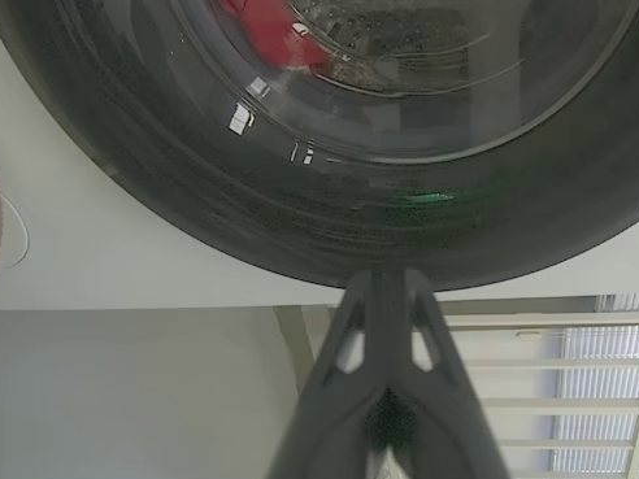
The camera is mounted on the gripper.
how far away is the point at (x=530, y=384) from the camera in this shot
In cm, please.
197 cm
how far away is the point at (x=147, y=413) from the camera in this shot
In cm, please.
104 cm
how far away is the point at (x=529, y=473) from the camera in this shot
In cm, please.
218 cm
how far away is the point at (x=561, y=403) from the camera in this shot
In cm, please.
195 cm
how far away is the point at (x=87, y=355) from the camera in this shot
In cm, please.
89 cm
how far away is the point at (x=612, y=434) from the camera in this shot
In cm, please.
205 cm
